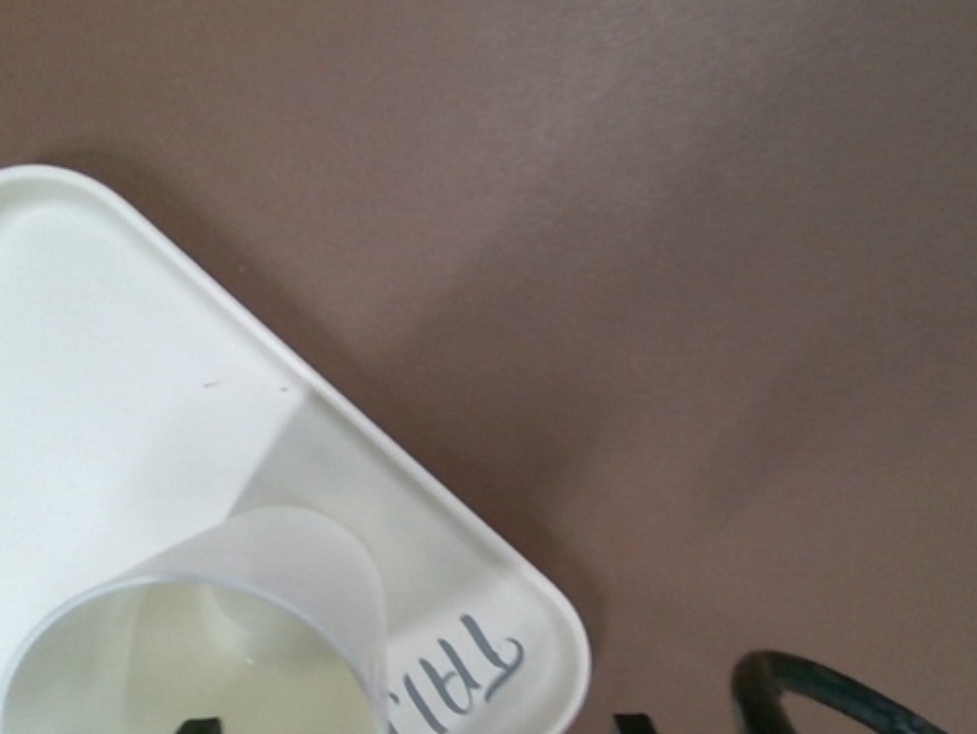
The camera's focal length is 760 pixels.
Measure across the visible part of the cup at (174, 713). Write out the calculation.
True size ≈ 7.2 cm
Edge pixels: (0, 713), (384, 713)
Size in pixels = 384 - 0 = 384 px
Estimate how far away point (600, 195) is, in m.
0.20
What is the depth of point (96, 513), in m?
0.22
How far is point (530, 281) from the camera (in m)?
0.21
